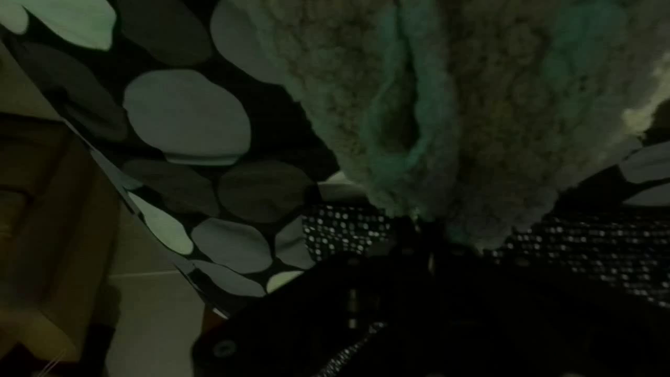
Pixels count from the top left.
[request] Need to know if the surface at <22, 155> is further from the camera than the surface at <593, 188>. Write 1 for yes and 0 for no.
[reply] 1
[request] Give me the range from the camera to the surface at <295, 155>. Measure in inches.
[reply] about 10.9 inches
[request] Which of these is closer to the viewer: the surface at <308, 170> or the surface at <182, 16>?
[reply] the surface at <182, 16>
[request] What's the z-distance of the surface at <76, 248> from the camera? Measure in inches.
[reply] about 44.7 inches
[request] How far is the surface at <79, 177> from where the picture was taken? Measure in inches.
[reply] about 46.0 inches
